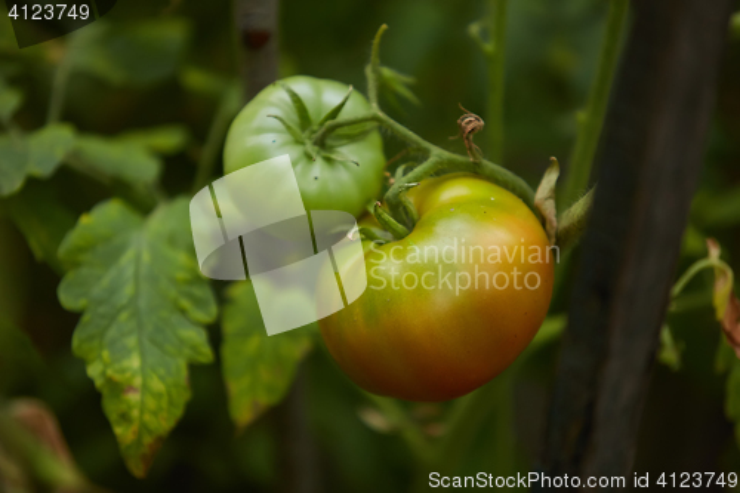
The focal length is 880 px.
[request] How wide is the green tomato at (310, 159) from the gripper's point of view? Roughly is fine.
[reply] ~6 cm.
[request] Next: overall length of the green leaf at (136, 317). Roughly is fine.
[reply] ~11 cm.
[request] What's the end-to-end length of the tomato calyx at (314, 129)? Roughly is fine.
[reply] ~4 cm.
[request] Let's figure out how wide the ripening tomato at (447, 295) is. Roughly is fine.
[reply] ~8 cm.
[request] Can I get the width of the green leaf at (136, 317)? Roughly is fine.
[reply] ~5 cm.
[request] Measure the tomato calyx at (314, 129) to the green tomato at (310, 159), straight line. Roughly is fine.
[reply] ~1 cm.
